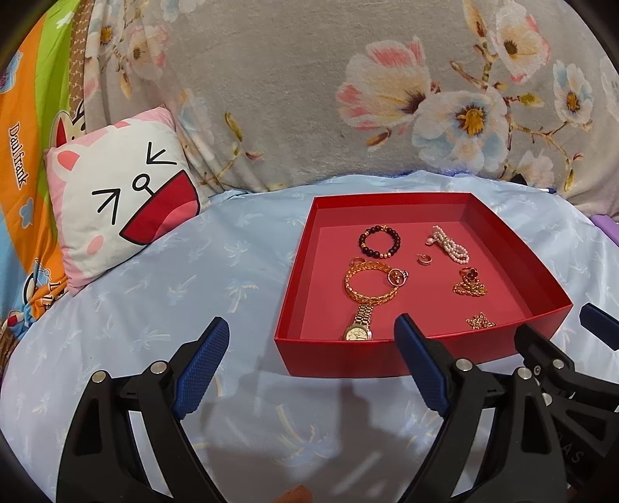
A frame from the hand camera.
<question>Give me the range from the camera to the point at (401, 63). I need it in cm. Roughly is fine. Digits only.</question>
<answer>29</answer>
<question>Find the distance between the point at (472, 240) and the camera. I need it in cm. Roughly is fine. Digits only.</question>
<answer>27</answer>
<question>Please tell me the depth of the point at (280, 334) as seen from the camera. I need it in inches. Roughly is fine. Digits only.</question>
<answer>6</answer>
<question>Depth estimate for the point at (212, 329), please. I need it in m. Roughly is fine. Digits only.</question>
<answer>0.10</answer>
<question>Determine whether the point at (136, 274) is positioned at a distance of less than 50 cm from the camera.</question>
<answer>Yes.</answer>
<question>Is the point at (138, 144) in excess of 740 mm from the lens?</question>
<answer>No.</answer>
